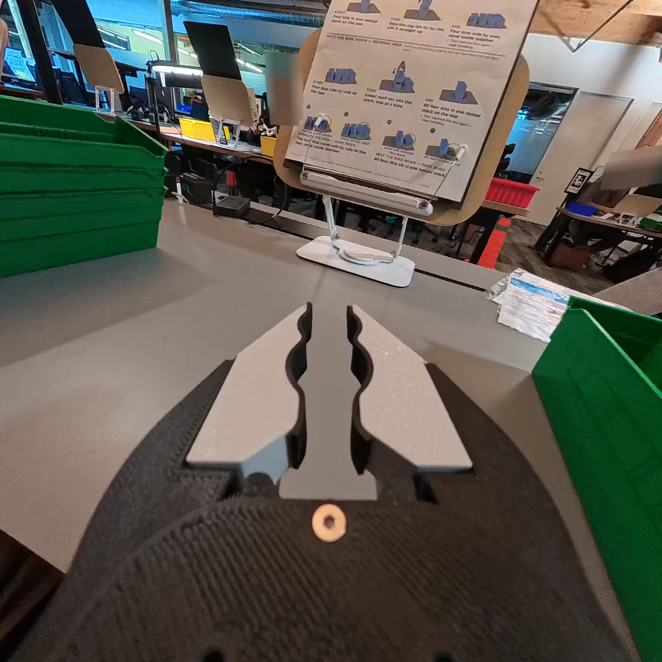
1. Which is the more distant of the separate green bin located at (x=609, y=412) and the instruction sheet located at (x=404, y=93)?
the instruction sheet
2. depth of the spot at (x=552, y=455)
~25.1 cm
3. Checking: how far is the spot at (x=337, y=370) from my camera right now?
~29.4 cm
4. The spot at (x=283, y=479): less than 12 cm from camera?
no
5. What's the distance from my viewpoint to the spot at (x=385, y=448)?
~6.8 cm
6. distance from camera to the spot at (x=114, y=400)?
~22.1 cm
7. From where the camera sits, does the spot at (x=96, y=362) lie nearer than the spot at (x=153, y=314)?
yes
